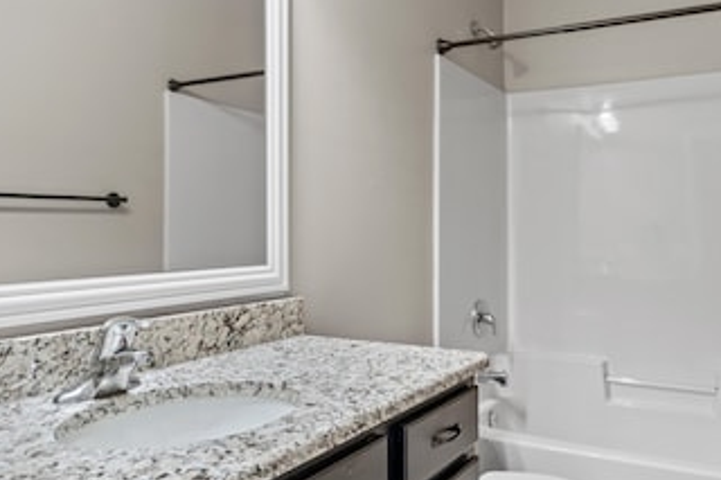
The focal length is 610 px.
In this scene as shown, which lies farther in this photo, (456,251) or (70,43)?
(456,251)

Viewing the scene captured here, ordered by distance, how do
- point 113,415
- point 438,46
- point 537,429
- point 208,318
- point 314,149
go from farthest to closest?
point 537,429 → point 438,46 → point 314,149 → point 208,318 → point 113,415

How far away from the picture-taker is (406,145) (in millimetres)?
2057

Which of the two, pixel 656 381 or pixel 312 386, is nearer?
pixel 312 386

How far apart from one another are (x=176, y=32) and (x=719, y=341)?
230cm

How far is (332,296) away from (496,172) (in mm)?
1347

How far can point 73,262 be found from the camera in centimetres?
114

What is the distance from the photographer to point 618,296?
2607 millimetres

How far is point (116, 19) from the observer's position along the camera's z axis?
48.5 inches

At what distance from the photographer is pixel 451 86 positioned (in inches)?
90.8

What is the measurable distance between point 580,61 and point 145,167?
6.98ft

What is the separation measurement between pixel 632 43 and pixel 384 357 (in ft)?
6.75

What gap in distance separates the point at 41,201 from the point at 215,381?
42cm

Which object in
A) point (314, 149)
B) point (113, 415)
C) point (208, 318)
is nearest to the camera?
point (113, 415)

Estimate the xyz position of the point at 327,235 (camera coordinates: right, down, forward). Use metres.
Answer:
(-0.08, -0.01, 1.71)

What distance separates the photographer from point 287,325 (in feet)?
4.96

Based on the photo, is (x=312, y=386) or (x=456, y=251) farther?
(x=456, y=251)

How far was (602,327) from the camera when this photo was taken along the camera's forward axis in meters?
2.64

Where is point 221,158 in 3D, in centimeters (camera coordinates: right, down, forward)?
(-30, -18, 142)

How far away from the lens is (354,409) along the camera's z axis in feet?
3.03

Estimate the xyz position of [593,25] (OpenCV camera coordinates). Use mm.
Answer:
(849, -777, 2105)

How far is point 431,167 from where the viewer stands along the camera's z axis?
2199 mm

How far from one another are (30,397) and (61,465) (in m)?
0.35
